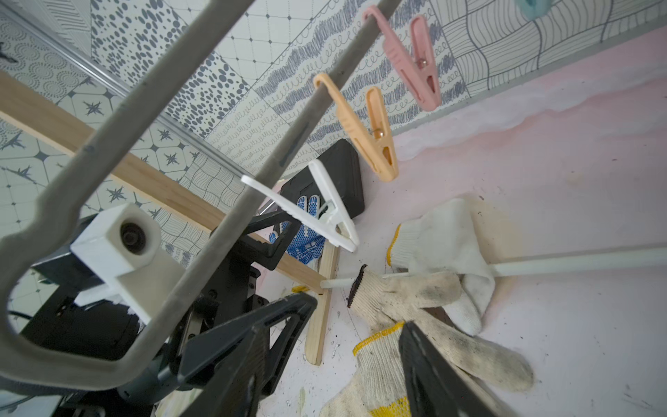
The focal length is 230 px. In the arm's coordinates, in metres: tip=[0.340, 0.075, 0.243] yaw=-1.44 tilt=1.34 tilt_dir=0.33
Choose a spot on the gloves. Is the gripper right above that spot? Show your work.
Gloves: at (415, 295)
Where the gripper would land: (486, 411)
Offset right in the image ~ -0.027 m
Offset up in the image ~ 0.097 m
Image right, in the arm's axes = (cos(yaw), sin(yaw)) = (cos(-1.44), sin(-1.44)) = (0.130, -0.991)
Image up, in the arm's axes = (-sin(yaw), cos(yaw)) = (0.991, 0.130)
Move = offset right * image right + offset up * image up = -0.027 * (0.130, -0.991) + 0.097 * (0.991, 0.130) = (0.093, 0.039) m
New position = tip + move = (0.340, 0.075) + (0.093, 0.039) = (0.433, 0.114) m
Length of the move = sqrt(0.093**2 + 0.039**2) = 0.101 m
Lined up (within 0.02 m)? 0.101 >= 0.02, so no
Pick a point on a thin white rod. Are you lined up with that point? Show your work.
Thin white rod: at (577, 263)
Where the gripper would land: (486, 411)
Offset right in the image ~ 0.125 m
Offset up in the image ~ 0.092 m
Image right, in the arm's axes = (cos(yaw), sin(yaw)) = (cos(-1.44), sin(-1.44)) = (0.130, -0.991)
Image up, in the arm's axes = (-sin(yaw), cos(yaw)) = (0.991, 0.130)
Move = offset right * image right + offset up * image up = 0.125 * (0.130, -0.991) + 0.092 * (0.991, 0.130) = (0.107, -0.112) m
New position = tip + move = (0.340, 0.075) + (0.107, -0.112) = (0.447, -0.037) m
Length of the move = sqrt(0.107**2 + (-0.112)**2) = 0.155 m
Lined up (within 0.02 m)? 0.155 >= 0.02, so no
